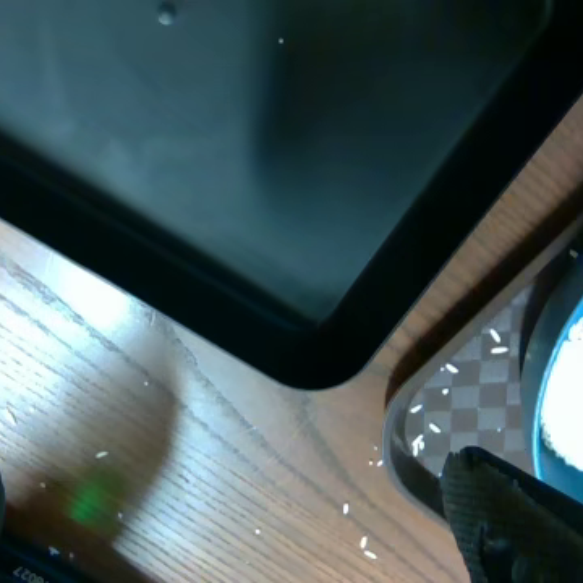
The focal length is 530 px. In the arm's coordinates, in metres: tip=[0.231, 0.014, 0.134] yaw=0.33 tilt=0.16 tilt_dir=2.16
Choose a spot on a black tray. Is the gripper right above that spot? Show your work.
Black tray: at (258, 153)
Where the gripper would land: (229, 272)
Offset right in the picture ≈ 0.011 m
Offset up in the picture ≈ 0.051 m
Picture right, in the arm's axes = (cos(yaw), sin(yaw)) = (cos(0.33), sin(0.33)) = (0.946, 0.324)
Picture up, in the arm's axes = (-sin(yaw), cos(yaw)) = (-0.324, 0.946)
Move = offset right × picture right + offset up × picture up = 0.011 × (0.946, 0.324) + 0.051 × (-0.324, 0.946) = (-0.006, 0.052) m
New position = tip + move = (0.231, 0.014) + (-0.006, 0.052) = (0.225, 0.066) m
Distance to move = √((-0.006)² + 0.052²) = 0.052 m
Lined up (within 0.02 m)? 0.052 ≥ 0.02, so no
